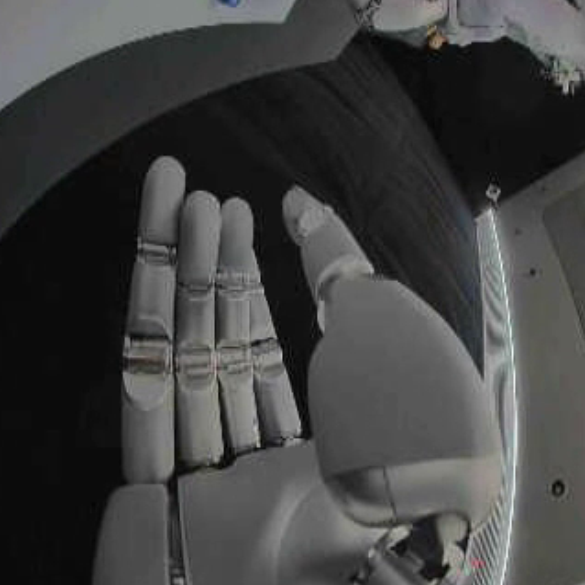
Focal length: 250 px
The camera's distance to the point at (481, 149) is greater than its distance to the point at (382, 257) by one hundred fourteen centimetres.
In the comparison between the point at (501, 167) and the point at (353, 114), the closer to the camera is the point at (353, 114).
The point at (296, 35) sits thirty-eight centimetres from the camera.
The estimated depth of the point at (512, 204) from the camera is two hundred fourteen centimetres.
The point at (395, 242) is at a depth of one hundred thirteen centimetres.
